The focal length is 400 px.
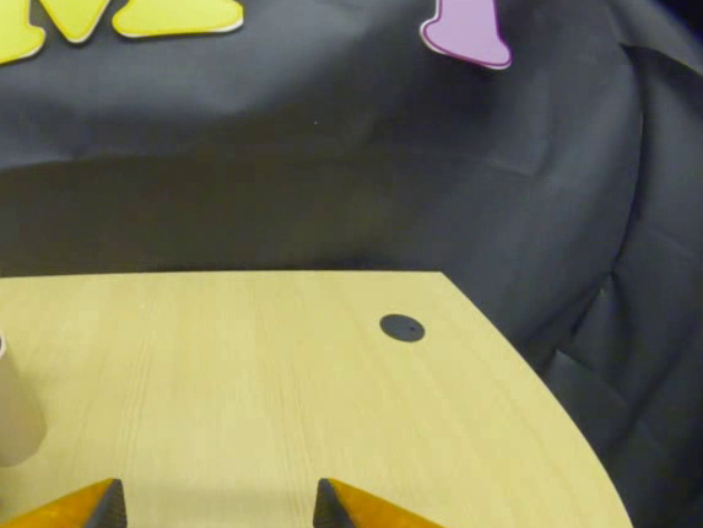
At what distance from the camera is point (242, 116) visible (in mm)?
427

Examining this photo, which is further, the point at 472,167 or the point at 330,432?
the point at 472,167

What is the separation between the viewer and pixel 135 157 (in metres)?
0.41

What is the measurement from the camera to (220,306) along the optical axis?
45.4 cm

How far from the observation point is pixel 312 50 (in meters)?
0.41

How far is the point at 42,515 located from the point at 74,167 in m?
0.46

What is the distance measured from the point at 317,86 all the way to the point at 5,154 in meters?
0.40

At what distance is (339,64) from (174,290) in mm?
391

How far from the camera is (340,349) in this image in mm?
413

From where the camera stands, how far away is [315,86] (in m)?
0.43

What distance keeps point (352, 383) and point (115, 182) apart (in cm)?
38.8

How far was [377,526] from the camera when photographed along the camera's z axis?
10.0cm

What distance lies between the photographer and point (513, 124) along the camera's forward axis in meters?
0.52

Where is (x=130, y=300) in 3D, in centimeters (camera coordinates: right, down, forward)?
(-27.4, 4.7, 43.5)

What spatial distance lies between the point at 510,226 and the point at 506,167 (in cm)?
10.9

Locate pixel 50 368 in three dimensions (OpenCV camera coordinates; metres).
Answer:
(-0.288, 0.112, 0.288)

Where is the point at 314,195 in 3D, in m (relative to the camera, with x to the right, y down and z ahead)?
(-0.044, -0.101, 0.512)

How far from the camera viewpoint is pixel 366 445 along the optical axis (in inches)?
11.47

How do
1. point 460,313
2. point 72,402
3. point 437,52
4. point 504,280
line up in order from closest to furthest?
1. point 72,402
2. point 437,52
3. point 460,313
4. point 504,280

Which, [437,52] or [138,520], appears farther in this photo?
[437,52]

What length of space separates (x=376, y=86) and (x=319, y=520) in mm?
487

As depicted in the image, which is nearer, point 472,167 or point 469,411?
point 469,411

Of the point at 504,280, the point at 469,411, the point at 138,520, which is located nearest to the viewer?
the point at 138,520
